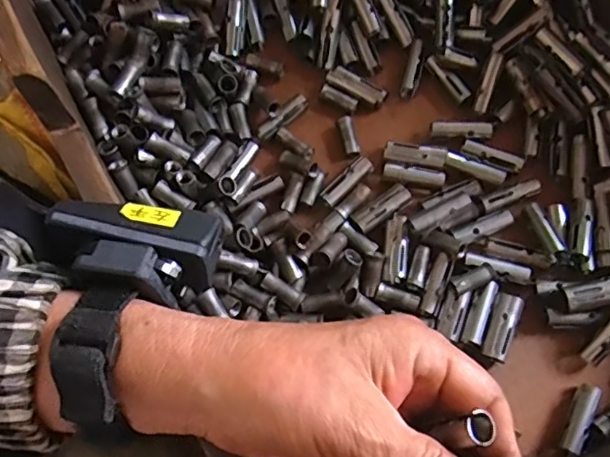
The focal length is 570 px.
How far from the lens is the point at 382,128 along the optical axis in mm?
365

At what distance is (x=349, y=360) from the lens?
8.20 inches

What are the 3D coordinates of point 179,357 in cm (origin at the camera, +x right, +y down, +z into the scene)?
(-4.6, 4.7, 21.0)

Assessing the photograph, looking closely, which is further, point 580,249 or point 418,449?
point 580,249

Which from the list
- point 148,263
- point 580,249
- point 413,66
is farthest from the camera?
point 413,66

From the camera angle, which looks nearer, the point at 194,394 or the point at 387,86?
the point at 194,394

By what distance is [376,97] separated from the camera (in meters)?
0.36

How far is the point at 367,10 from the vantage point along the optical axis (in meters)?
0.36

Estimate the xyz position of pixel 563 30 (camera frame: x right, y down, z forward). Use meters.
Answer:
(0.161, -0.123, 0.357)

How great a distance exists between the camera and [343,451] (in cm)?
19.4

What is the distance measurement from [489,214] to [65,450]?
27.2cm

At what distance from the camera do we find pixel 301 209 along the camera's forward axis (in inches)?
13.61

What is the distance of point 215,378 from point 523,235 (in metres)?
0.21

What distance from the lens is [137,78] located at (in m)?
0.34

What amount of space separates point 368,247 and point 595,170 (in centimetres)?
14.7

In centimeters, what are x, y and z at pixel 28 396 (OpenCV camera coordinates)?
(-10.6, 6.4, 21.9)

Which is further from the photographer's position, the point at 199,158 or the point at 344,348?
the point at 199,158

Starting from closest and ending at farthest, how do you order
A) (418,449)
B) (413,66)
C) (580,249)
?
1. (418,449)
2. (580,249)
3. (413,66)

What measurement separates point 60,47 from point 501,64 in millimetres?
279

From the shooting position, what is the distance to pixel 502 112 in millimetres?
358

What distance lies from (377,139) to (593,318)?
0.16m

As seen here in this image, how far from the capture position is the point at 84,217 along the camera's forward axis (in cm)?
24.1

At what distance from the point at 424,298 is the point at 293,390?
14.5 centimetres
